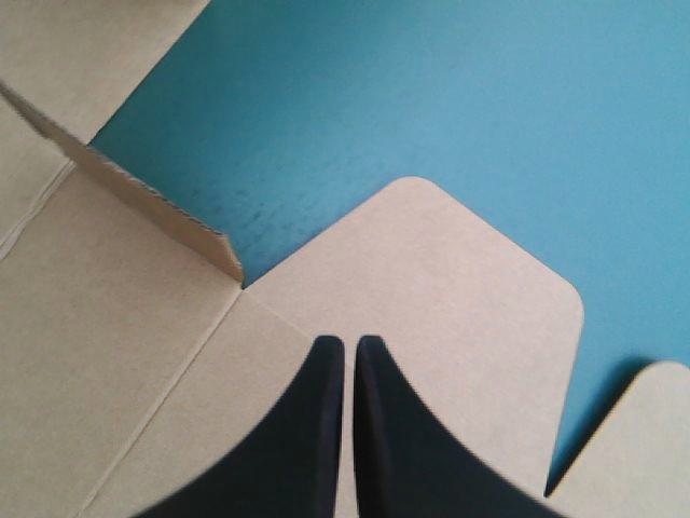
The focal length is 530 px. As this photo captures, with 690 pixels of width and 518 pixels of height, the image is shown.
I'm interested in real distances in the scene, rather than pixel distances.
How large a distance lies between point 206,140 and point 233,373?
0.367ft

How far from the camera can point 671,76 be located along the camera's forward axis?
0.295m

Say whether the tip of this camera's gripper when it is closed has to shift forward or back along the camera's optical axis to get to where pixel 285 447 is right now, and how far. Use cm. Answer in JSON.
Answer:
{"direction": "back", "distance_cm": 4.7}

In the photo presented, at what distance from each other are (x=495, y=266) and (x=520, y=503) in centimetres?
21.9

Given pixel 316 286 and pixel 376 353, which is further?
pixel 316 286

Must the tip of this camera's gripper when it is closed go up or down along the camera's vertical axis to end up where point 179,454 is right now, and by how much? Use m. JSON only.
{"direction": "down", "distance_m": 0.068}

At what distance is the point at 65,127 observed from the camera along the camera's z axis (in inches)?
9.83

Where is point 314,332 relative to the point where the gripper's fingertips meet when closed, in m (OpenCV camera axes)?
(-0.016, 0.016, 0.135)

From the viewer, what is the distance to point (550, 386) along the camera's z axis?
27.2 cm

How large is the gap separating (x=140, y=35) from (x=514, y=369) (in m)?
0.246

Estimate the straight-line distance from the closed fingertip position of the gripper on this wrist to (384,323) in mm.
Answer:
142

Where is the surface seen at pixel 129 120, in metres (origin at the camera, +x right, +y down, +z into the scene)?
(-0.101, -0.054, 0.254)

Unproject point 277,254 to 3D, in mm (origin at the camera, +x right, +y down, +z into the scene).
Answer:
(-32, 10, 259)

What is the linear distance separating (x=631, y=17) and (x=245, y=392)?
11.16 inches

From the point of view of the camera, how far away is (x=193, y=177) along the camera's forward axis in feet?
0.840

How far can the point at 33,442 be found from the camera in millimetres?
238

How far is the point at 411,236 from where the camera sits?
10.56 inches

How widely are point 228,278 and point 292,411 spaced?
17.4 centimetres

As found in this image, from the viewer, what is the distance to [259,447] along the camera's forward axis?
0.075 metres

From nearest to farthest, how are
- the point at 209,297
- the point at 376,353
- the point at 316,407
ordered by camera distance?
the point at 316,407 < the point at 376,353 < the point at 209,297

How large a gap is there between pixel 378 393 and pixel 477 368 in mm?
189

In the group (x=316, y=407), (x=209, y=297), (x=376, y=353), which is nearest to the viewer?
(x=316, y=407)

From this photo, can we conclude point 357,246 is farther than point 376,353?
Yes

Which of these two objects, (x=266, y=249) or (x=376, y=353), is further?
(x=266, y=249)

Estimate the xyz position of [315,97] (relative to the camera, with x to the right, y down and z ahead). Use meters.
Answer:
(-0.014, -0.068, 0.267)

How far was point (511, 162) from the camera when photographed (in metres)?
0.279

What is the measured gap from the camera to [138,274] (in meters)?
0.248
